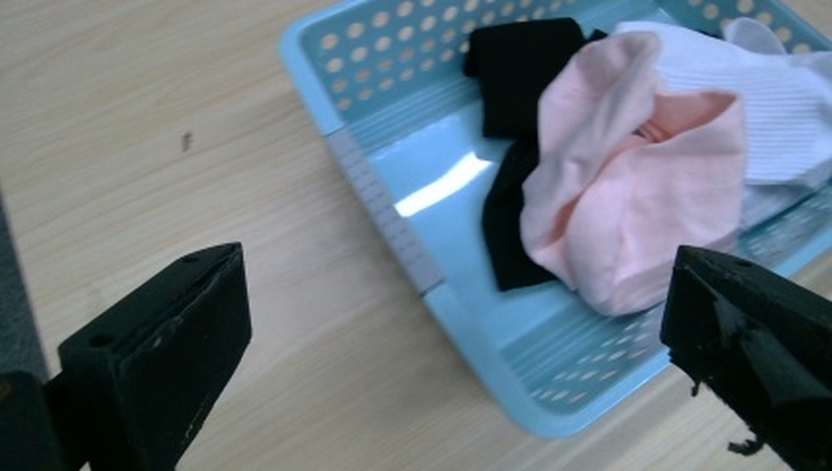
If you start at the pink cloth at pixel (634,185) and move toward the basket at pixel (562,360) in the picture, do you go down or up?
A: up
B: down
B: down
Is the pink cloth at pixel (634,185) too wide relative to a 7 cm gripper opening?
A: Yes
B: No
A: Yes
